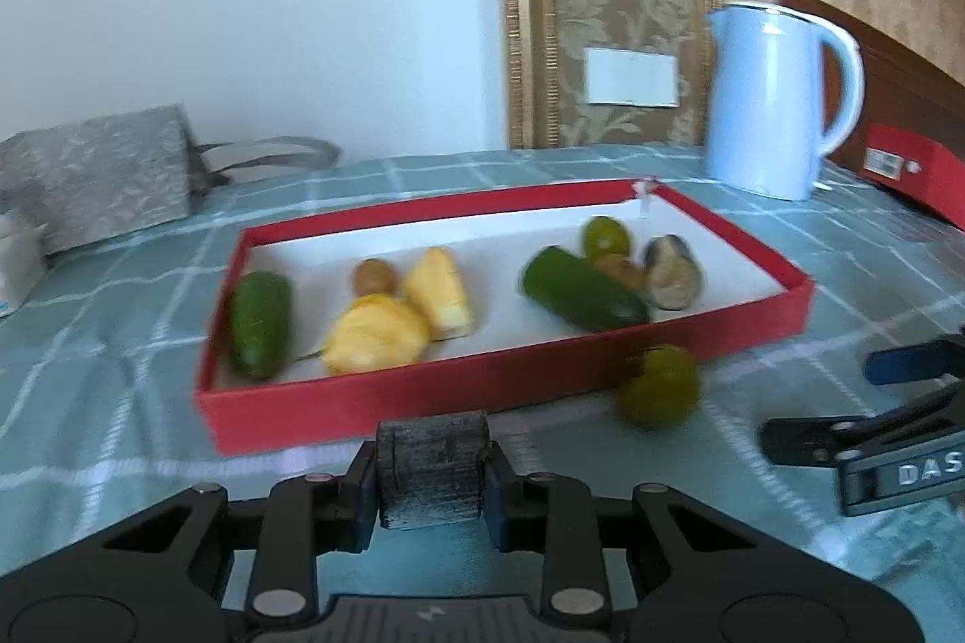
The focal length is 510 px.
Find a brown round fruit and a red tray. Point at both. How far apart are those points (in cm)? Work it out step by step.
Brown round fruit: pixel (375, 276), depth: about 27.5 cm
Red tray: pixel (331, 408), depth: about 18.7 cm
Offset across the image: about 5.9 cm
Depth offset = 27.5 - 18.7 = 8.8 cm
Distance = sqrt(offset across the image^2 + depth offset^2) = sqrt(5.9^2 + 8.8^2) = 10.6 cm
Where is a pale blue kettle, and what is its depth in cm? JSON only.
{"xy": [768, 141], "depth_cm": 46.3}
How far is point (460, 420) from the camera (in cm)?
14.1
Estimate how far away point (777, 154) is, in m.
0.464
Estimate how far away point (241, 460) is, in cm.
19.3
